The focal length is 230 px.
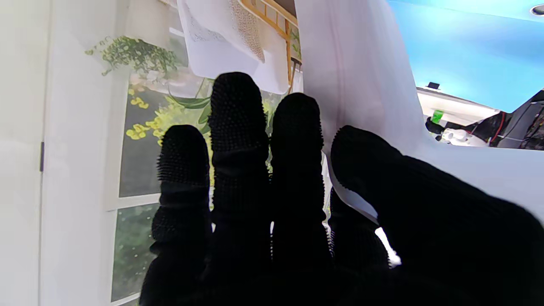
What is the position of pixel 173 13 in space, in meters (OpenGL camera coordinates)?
(-0.172, 0.225, -0.379)

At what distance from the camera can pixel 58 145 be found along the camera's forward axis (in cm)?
31.0

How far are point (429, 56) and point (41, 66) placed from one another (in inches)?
24.20

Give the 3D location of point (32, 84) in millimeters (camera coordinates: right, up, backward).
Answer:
(-302, 81, -281)

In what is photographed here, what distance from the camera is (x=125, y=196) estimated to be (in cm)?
38.4

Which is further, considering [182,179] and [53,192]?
[53,192]

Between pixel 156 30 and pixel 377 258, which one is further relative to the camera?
pixel 156 30

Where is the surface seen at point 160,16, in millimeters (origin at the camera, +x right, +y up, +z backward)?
(-186, 214, -367)

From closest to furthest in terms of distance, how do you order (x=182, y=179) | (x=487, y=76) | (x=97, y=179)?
(x=182, y=179), (x=97, y=179), (x=487, y=76)

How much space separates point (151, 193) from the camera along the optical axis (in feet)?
1.361

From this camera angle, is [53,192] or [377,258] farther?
[53,192]

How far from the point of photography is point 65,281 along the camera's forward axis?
1.125ft

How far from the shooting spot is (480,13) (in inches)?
12.61

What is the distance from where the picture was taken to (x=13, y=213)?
29.2 centimetres

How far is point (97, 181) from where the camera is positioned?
1.162ft

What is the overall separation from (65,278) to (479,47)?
29.30 inches

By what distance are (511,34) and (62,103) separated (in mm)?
635

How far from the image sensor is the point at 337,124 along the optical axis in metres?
0.123

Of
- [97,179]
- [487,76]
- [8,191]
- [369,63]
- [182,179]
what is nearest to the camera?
[182,179]

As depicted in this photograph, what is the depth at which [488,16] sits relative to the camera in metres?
0.320

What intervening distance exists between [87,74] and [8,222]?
0.215 m

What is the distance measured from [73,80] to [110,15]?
10.2 centimetres

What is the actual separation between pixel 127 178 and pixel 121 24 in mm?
236
